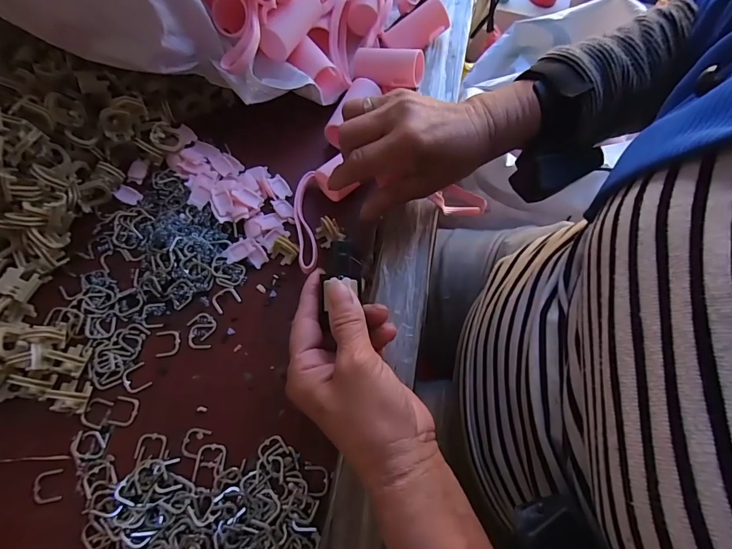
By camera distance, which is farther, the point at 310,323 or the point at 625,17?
the point at 625,17

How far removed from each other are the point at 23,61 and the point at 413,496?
1.365 ft

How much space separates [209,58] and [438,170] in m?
0.22

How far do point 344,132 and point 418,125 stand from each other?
1.94 inches

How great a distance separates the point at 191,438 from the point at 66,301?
5.66 inches

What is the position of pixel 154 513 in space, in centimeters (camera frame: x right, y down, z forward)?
(-13.3, 15.1, 24.9)

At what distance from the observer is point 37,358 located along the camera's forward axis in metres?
0.27

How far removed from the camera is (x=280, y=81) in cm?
32.7

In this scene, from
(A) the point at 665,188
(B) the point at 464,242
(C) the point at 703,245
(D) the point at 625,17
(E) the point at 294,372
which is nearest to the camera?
(C) the point at 703,245

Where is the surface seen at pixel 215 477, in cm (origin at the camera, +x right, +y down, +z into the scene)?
(-10.0, 13.5, 26.3)

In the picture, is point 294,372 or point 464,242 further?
point 464,242

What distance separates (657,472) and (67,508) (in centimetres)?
32.4

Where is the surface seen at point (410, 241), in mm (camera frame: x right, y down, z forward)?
(36, -27, 324)

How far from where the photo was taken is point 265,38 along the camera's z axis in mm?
332

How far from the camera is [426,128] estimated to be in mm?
255

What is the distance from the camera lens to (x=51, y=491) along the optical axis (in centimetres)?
25.5

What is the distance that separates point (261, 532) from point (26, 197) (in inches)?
11.23

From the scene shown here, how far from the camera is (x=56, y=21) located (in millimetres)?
280

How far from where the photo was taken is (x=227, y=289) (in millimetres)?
311

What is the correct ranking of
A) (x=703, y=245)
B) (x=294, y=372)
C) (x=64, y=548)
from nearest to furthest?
(x=703, y=245), (x=294, y=372), (x=64, y=548)

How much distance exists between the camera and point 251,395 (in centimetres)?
28.6

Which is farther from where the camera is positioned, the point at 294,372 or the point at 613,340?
the point at 294,372

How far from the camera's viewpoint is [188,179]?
331mm
